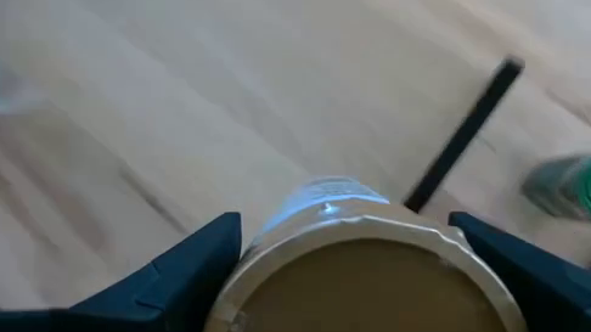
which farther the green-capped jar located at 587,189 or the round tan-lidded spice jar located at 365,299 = The green-capped jar
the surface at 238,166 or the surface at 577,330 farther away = The surface at 238,166
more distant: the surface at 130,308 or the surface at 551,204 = The surface at 551,204
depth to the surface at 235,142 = 17.4 in
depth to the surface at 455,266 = 2.7 in
